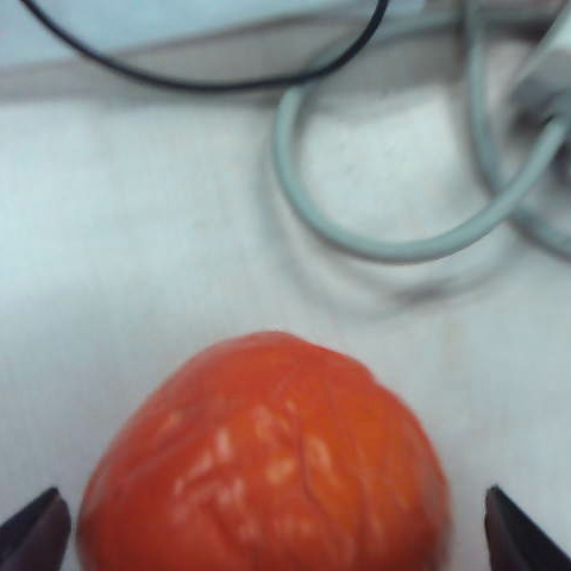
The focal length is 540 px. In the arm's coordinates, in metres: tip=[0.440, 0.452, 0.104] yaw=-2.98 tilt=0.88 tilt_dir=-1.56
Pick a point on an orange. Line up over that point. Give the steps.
Orange: at (265, 457)
Where the gripper would land: (275, 494)
Gap right in the picture: about -0.002 m
Gap up in the picture: about 0.005 m
Picture right, in the arm's axes = (cos(yaw), sin(yaw)) = (cos(-2.98), sin(-2.98)) = (-0.987, -0.161)
Picture up, in the arm's axes = (-sin(yaw), cos(yaw)) = (0.161, -0.987)
Move = gap right * picture right + gap up * picture up = -0.002 * (-0.987, -0.161) + 0.005 * (0.161, -0.987) = (0.003, -0.005) m
New position = tip + move = (0.440, 0.452) + (0.003, -0.005) = (0.443, 0.447) m
Length of the move = sqrt(0.003^2 + (-0.005)^2) = 0.006 m
Already lined up (within 0.02 m)? 0.006 < 0.02, so yes
